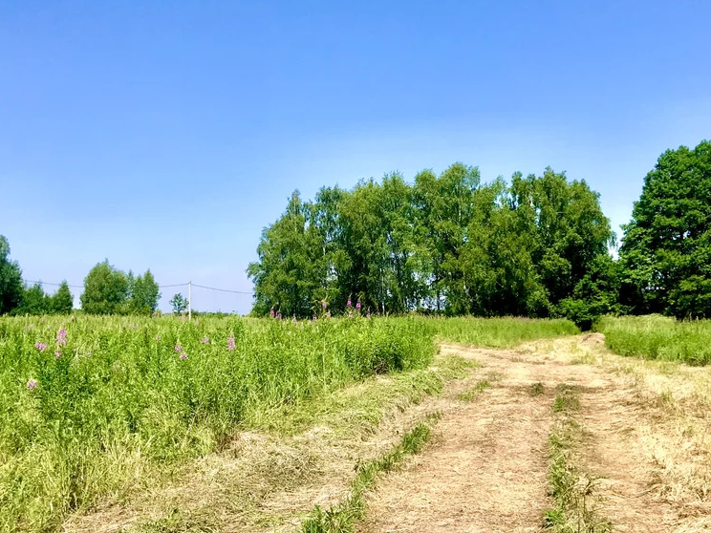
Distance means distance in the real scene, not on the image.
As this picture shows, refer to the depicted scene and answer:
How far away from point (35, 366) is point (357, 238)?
141ft

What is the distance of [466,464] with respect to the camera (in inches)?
248

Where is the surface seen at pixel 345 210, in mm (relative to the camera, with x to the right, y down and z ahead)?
(-763, -4694, 50044)

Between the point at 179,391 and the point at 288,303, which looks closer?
the point at 179,391

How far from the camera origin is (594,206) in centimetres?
4365

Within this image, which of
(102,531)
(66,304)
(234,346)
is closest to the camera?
(102,531)

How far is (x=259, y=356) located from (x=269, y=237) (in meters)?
44.8

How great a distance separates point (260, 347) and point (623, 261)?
34.4m

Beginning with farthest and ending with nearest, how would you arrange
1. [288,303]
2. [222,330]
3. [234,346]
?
[288,303] → [222,330] → [234,346]

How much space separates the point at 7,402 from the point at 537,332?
2734 cm

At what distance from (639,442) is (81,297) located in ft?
274

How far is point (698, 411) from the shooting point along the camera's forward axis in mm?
8362

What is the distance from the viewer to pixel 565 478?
212 inches

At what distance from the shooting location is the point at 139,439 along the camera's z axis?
19.3 ft

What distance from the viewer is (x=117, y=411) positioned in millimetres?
6525

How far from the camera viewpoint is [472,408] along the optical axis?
9.60 m

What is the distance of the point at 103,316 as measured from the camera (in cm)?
1767

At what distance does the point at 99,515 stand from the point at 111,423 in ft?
4.80

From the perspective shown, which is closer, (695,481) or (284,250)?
(695,481)

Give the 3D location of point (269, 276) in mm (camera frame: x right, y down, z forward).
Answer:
(-7300, 901, 51794)

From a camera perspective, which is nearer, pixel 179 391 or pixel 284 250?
pixel 179 391

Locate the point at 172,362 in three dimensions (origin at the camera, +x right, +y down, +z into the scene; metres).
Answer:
(-2.51, 1.34, 8.38)

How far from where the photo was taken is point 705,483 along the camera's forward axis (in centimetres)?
510
